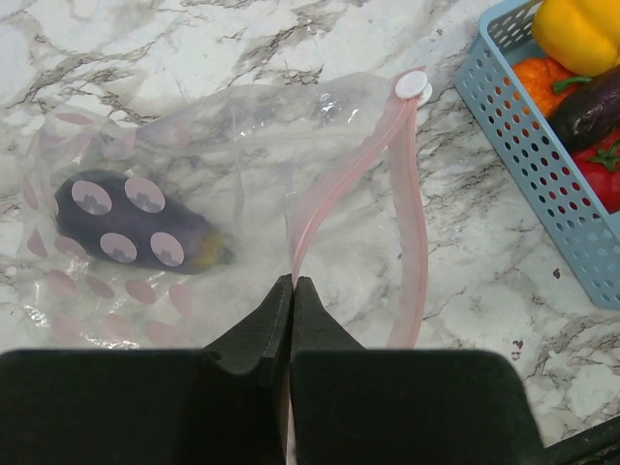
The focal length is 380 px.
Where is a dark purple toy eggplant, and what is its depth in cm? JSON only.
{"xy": [119, 217], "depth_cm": 35.0}
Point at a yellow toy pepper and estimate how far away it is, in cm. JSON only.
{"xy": [577, 31], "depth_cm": 30.8}
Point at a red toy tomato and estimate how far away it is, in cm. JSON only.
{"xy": [597, 162], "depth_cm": 31.4}
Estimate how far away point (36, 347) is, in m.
0.359
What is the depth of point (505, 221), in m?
0.373
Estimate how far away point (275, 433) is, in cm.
6.5
